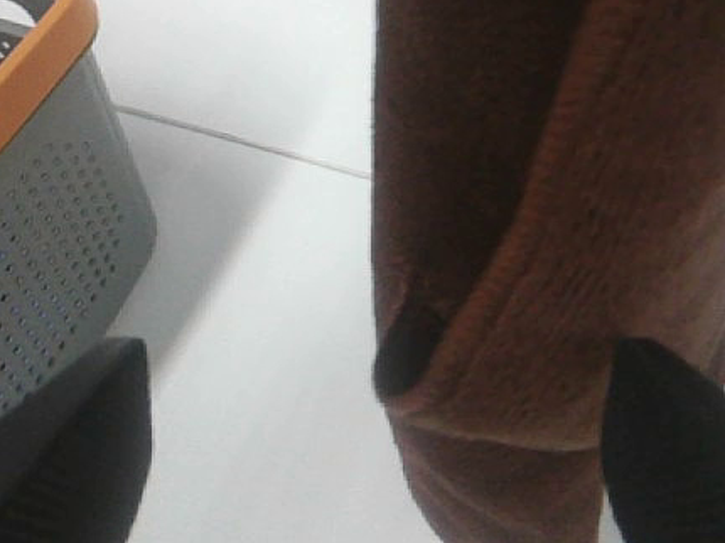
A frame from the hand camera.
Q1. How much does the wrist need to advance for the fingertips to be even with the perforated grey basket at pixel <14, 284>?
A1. That'd be 25.4cm.

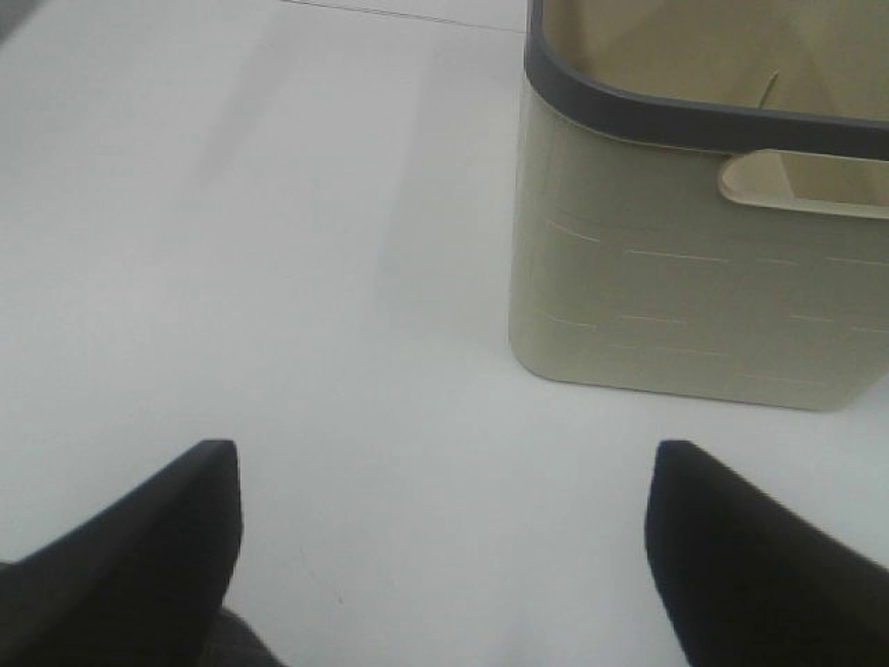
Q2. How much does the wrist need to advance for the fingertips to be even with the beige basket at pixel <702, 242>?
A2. That'd be 19.4cm.

